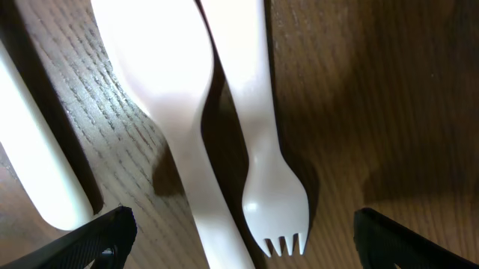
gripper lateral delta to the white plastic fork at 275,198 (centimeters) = right by 1.5
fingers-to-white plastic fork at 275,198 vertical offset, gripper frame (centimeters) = up by 0.6
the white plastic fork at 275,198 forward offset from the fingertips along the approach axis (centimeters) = 0.7
